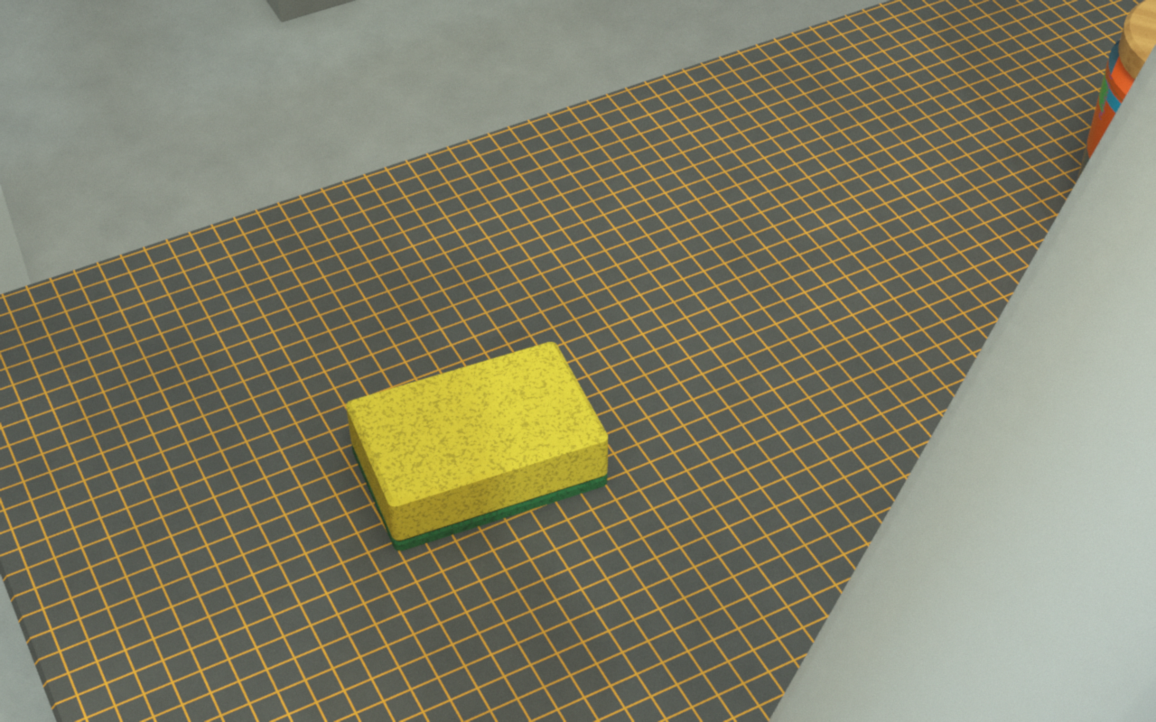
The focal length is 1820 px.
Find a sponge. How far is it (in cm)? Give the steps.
Position in the image: (477, 445)
Edges: (364, 479), (591, 407)
Apparent size = sqrt((591 - 364)^2 + (479 - 407)^2) = 238 px
Real size: about 9.6 cm
Depth = focal length * real size / apparent size = 1820 * 9.6 / 238 = 73.4 cm
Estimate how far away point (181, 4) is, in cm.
219.4
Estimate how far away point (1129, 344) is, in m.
0.211
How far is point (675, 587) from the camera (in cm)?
71.6
